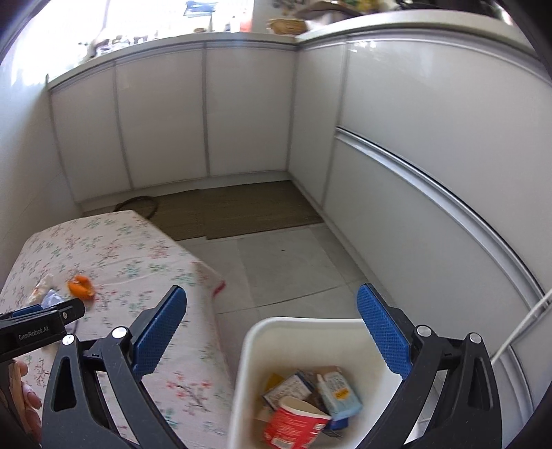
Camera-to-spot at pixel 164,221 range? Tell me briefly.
Looks like 83.7 cm.
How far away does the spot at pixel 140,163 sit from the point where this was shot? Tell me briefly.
Looks like 82.1 cm.
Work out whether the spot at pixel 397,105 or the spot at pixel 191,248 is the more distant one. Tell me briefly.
The spot at pixel 191,248.
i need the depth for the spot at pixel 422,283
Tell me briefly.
The camera is 38.1 cm from the spot at pixel 422,283.
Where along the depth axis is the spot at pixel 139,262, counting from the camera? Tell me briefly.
I'd say 33.1 cm.
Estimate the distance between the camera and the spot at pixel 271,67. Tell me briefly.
73.5 cm, roughly.
